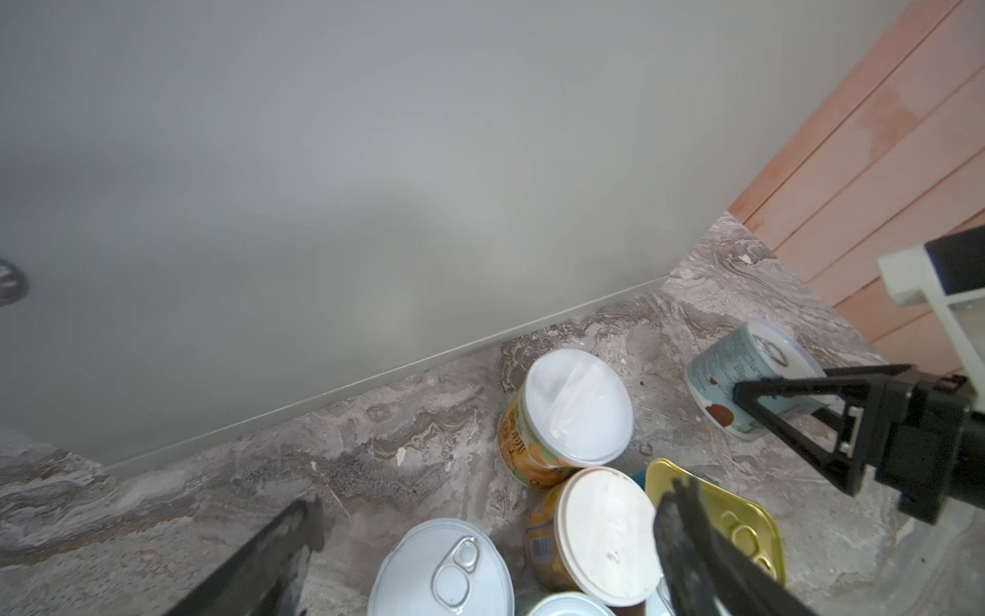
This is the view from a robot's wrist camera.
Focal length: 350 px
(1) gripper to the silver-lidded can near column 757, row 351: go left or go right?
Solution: right
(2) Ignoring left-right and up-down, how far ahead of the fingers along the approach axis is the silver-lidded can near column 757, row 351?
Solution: about 15.2 cm
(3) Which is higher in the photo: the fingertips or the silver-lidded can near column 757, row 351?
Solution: the silver-lidded can near column 757, row 351
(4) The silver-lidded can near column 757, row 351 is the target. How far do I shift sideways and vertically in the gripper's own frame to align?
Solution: 20.4 cm to the right, 4.7 cm down
